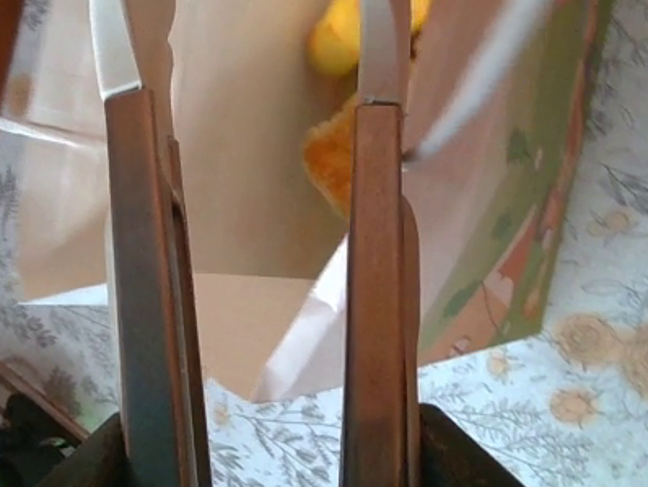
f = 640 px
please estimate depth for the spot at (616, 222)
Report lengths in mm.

approx. 363 mm

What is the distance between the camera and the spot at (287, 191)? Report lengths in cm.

approx. 29.2 cm

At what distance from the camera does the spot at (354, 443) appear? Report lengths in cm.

approx. 8.1 cm

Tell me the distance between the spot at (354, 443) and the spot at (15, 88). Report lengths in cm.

approx. 66.9 cm

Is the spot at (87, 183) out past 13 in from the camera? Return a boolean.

false

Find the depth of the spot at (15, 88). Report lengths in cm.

approx. 63.3 cm

